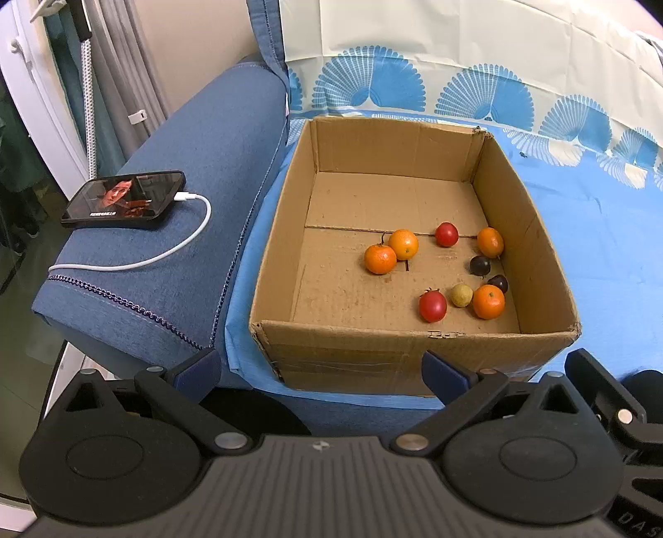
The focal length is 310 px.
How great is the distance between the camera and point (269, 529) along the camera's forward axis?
0.119 feet

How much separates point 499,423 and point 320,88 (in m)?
0.711

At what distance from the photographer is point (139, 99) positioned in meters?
0.692

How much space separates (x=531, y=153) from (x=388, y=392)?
2.064 ft

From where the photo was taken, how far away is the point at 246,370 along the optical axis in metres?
0.308

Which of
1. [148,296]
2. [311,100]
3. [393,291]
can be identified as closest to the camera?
[148,296]

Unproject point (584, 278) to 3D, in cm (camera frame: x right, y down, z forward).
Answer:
(41.6, 0.3, 36.1)

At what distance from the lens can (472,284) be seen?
34.7 centimetres

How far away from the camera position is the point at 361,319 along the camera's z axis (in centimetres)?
33.1

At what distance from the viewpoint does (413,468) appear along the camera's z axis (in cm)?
5.0

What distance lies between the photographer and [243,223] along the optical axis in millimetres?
410

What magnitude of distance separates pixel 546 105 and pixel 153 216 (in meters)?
0.866

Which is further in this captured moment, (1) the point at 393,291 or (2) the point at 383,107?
(2) the point at 383,107

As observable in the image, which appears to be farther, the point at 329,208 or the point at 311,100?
the point at 311,100

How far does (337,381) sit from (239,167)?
0.300 meters

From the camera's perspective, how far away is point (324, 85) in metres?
0.596

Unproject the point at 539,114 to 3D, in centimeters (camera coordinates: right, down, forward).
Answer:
(55.0, -41.4, 56.0)

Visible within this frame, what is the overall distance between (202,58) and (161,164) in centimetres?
69.1

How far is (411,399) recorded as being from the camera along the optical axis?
29.9 cm

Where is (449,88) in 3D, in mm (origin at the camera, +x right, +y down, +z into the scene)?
(291, -435, 573)

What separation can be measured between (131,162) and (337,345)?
361 millimetres

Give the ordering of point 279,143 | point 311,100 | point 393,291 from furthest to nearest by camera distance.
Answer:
point 311,100 → point 279,143 → point 393,291

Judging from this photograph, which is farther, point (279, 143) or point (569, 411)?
point (279, 143)
